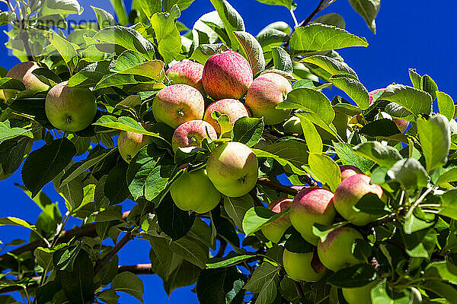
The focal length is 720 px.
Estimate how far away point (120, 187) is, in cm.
97.8
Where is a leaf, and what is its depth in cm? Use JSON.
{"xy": [322, 39], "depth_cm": 104.6}
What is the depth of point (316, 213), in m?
0.774
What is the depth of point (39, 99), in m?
1.036
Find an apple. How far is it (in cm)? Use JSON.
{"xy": [311, 211], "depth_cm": 77.5}
